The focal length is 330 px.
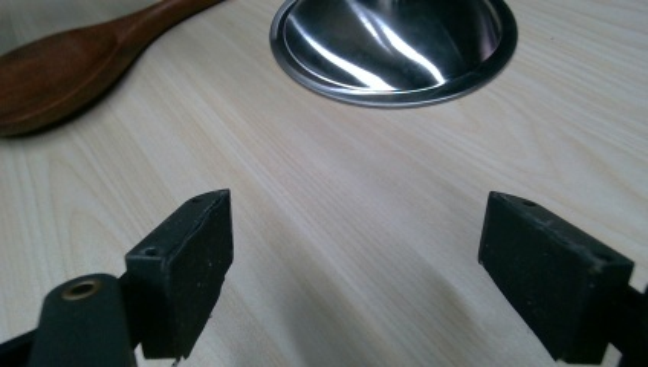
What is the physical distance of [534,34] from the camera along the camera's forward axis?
19.4 cm

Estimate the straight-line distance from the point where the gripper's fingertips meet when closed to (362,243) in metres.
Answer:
0.026

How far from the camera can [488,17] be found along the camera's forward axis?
0.195 m

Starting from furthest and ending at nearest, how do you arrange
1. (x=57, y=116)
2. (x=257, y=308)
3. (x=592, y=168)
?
1. (x=57, y=116)
2. (x=592, y=168)
3. (x=257, y=308)

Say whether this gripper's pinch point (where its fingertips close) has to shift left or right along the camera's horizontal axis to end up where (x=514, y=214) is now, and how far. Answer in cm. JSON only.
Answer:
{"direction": "right", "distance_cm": 3.5}

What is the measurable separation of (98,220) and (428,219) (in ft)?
0.468

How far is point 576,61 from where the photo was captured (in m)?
0.179

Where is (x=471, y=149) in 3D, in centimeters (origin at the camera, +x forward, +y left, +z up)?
(15.2, -6.8, 1.6)

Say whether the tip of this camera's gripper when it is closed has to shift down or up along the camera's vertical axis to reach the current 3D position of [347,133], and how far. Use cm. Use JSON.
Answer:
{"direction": "up", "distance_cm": 3.1}

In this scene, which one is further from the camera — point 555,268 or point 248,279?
point 248,279

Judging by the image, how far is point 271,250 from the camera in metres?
0.133

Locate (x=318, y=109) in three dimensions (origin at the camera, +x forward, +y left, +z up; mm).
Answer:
(173, 3, 38)

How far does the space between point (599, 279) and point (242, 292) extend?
106mm

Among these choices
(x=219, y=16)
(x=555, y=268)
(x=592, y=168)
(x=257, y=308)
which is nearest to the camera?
(x=555, y=268)

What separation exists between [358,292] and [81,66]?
0.630 ft

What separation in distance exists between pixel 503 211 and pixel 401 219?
5.8 cm

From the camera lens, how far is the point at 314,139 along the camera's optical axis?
16.2cm

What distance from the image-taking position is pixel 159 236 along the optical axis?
0.221ft

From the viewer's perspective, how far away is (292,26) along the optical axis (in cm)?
20.6

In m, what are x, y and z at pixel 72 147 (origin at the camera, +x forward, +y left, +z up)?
(0.172, 0.131, 0.019)

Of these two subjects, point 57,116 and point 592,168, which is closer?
point 592,168

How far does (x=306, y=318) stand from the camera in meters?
0.117

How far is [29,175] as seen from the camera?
165 millimetres

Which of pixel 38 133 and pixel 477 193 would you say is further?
pixel 38 133

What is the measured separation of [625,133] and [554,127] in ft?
0.098

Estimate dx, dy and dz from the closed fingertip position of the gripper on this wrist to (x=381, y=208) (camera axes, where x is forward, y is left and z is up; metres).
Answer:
(0.027, -0.015, -0.004)

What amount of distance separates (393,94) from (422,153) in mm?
39
